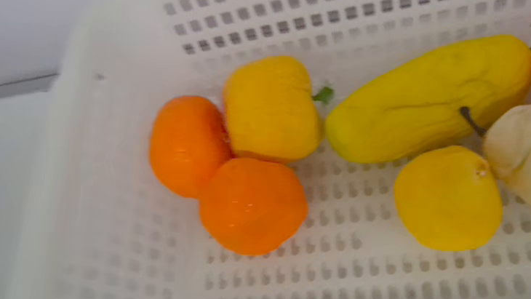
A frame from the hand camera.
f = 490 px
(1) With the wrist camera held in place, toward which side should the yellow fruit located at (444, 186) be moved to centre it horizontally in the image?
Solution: Left.
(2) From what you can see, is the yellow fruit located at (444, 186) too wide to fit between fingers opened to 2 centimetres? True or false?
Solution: True.
